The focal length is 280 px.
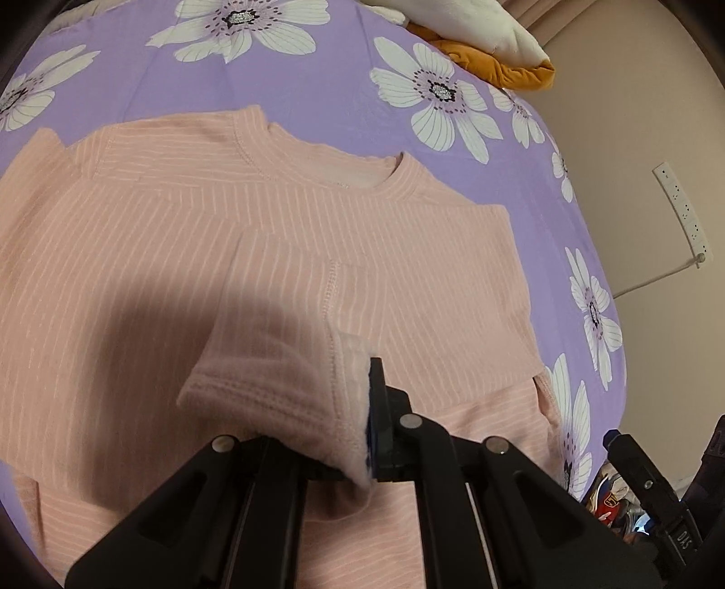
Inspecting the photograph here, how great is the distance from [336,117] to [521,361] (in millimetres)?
251

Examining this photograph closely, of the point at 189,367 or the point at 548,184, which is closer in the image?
the point at 189,367

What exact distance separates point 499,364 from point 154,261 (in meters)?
0.206

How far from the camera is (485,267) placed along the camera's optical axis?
7.94 inches

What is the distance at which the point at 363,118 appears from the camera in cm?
22.4

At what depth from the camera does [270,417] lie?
0.226 feet

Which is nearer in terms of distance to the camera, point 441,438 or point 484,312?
point 441,438

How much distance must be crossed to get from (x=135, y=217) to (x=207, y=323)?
0.069m

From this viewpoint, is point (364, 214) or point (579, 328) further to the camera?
point (579, 328)

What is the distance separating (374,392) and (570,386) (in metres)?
0.278

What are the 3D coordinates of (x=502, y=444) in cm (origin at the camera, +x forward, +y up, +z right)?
(6.2, -4.1, 3.8)

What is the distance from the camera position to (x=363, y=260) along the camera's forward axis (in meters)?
0.150

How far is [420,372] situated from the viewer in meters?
0.140

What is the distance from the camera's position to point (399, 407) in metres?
0.084

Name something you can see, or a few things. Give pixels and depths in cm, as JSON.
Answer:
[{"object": "purple flowered bedspread", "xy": [317, 68], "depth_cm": 21.8}]

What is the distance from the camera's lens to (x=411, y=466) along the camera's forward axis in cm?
6.4

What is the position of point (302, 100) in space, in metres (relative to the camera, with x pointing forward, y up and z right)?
(0.194, 0.170, -0.053)

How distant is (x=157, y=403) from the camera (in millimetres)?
77
